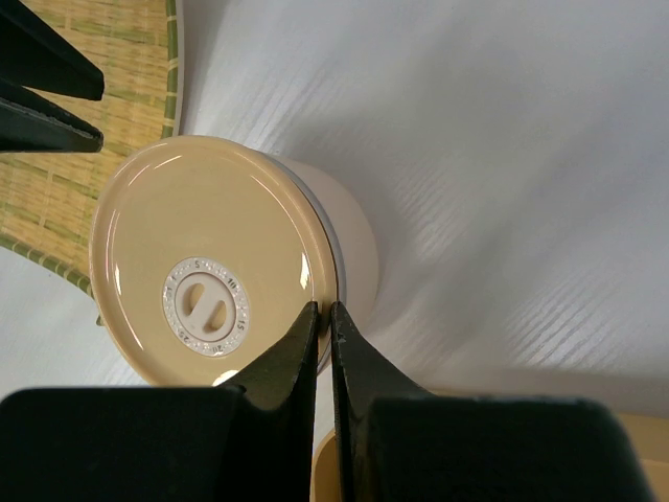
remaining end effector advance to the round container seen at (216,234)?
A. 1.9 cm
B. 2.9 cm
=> B
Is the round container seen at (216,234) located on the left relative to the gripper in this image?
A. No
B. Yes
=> B
